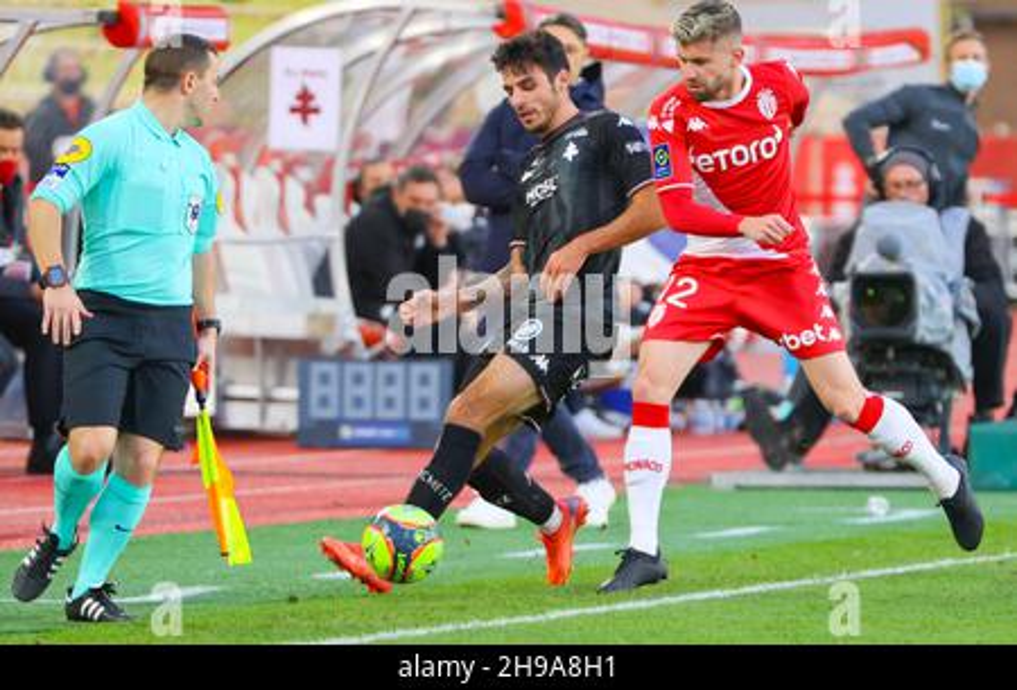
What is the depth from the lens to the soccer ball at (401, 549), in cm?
982.0
